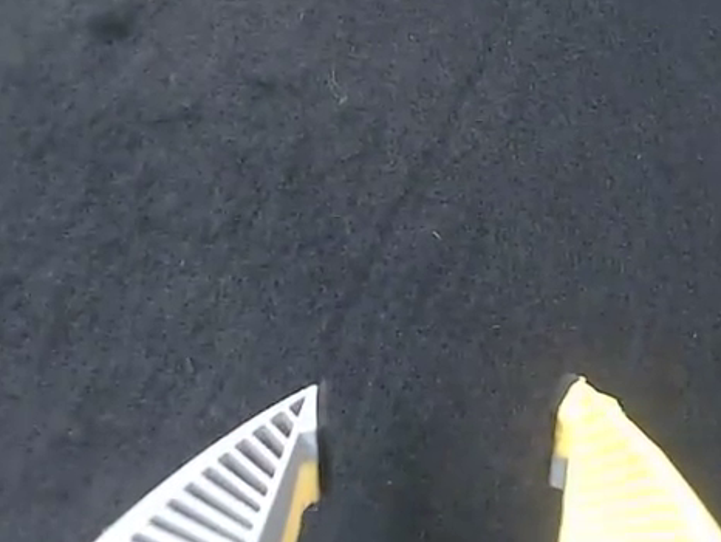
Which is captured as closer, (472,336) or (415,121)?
(472,336)

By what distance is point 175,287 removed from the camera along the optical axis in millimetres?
180

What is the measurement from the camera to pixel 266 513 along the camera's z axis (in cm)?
9.6

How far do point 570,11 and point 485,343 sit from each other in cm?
12.3

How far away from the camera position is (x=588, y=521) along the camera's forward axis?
0.094 metres

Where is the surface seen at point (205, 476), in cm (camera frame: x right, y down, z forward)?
(-2.2, 3.0, 10.1)

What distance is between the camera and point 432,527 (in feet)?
0.555

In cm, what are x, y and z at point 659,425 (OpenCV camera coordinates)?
(8.1, 4.1, 18.9)

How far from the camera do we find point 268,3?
219mm

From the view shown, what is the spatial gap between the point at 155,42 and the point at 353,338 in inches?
4.08

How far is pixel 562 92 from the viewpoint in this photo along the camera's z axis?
22.6 centimetres

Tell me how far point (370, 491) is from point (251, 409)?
0.116ft

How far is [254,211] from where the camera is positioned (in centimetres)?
19.2

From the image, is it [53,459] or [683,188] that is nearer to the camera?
[53,459]

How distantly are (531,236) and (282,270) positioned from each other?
0.239 feet

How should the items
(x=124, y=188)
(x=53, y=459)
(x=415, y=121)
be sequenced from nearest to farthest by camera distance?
(x=53, y=459)
(x=124, y=188)
(x=415, y=121)

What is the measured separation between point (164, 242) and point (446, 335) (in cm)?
7.8

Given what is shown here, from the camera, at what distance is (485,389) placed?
0.605 ft

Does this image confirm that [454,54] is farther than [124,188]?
Yes

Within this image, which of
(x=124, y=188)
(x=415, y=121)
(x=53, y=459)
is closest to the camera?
(x=53, y=459)

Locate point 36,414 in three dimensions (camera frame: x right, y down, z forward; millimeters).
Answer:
(-75, 33, 163)

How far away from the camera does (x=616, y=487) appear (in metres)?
0.101

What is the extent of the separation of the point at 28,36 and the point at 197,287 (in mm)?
88
